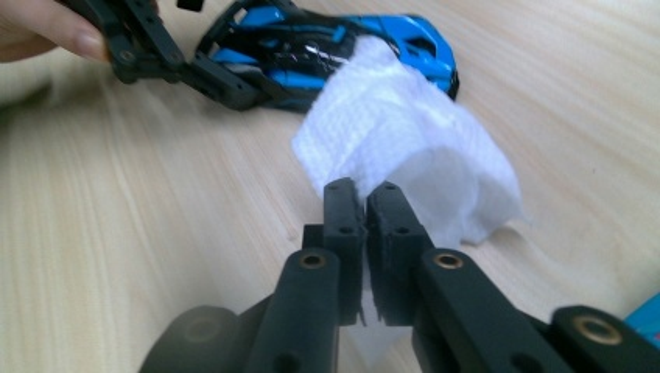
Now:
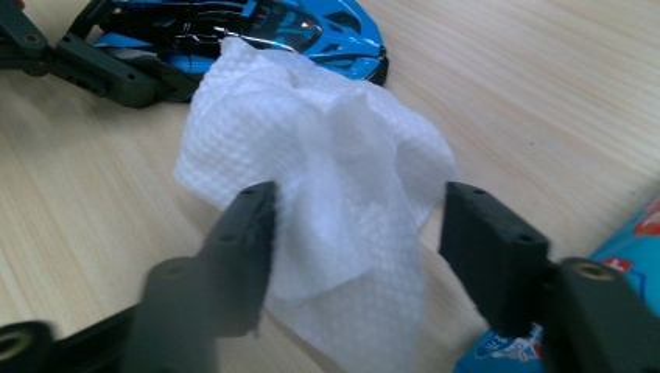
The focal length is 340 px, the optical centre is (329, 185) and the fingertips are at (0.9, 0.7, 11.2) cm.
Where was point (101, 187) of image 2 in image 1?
[209, 173]
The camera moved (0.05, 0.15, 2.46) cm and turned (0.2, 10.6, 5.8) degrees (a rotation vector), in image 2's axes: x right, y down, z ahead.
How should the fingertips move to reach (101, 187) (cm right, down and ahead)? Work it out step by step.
In image 1: (209, 173)
Lens distortion: small
Without the rotation = (209, 173) rotated by (-0.2, -10.6, -5.8) degrees = (132, 190)
Parallax in x = 132 - 101 = 31 px
Pixels from centre = 132 - 329 = -197 px
Depth = (focal length * move right - pixels from centre * move ahead) / parallax = (340 * 0.05 - (-197) * 2.46) / 31 = (17 - (-484.62)) / 31 = 501.62 / 31 = 16.2 cm
Right of the camera = (x - centre x) * depth / focal length = (101 - 329) * 16.2 / 340 = -10.9 cm
Down from the camera = (y - centre y) * depth / focal length = (187 - 185) * 16.2 / 340 = 0.1 cm
Offset = (right, down, depth) - fingertips = (-10.9, 0.1, 16.2) - (0.9, 0.7, 11.2) = (-11.8, -0.6, 5.0) cm
Between the fingers? no
